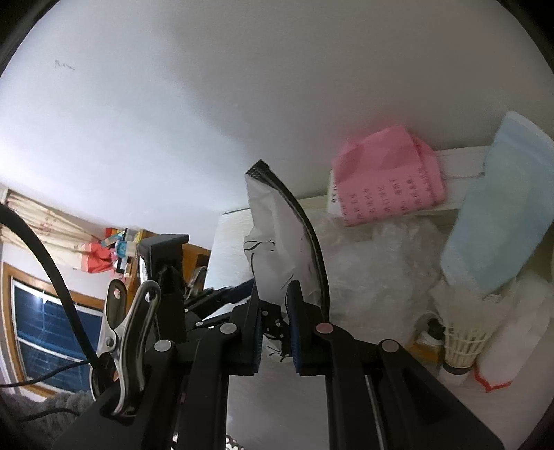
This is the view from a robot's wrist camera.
Q: Let me know the depth of pixel (237, 88). Use mm.
A: 126
Q: Please report the distance between the lens and pixel (425, 81). Use mm.
A: 82
Q: From the camera, how far is pixel (237, 349), in mm?
A: 69
